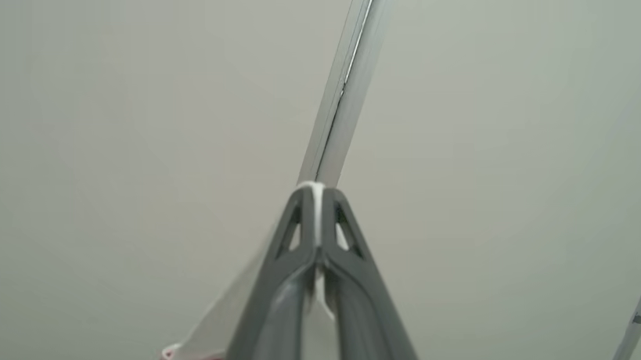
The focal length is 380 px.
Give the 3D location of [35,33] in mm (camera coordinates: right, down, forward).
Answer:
(-357, -184, 469)

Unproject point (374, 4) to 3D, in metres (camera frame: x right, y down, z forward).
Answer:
(0.089, -0.287, 0.618)

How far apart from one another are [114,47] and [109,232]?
0.26 metres

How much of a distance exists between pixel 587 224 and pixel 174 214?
89.4cm

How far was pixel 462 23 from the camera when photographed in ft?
2.22

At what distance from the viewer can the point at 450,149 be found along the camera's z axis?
732 mm

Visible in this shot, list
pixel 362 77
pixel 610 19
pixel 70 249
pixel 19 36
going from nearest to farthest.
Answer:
pixel 19 36
pixel 70 249
pixel 362 77
pixel 610 19

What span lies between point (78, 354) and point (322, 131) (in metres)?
0.51

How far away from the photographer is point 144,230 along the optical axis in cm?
57.3

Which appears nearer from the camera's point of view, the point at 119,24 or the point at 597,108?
the point at 119,24

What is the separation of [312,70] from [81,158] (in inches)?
14.13

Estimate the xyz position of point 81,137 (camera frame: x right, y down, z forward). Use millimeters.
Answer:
(-323, -58, 516)

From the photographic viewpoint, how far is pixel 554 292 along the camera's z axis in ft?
2.90

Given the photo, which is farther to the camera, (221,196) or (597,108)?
(597,108)

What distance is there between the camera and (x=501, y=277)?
0.85m

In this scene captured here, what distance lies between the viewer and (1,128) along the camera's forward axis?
0.48 m

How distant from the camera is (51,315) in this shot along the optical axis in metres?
0.55

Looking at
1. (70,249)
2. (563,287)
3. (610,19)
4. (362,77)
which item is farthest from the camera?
(563,287)

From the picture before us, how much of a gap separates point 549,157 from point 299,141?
562 mm

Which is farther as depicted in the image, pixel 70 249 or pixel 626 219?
pixel 626 219

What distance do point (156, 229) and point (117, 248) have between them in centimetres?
6.0

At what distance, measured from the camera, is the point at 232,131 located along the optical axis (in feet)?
1.93

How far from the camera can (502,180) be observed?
0.79 m
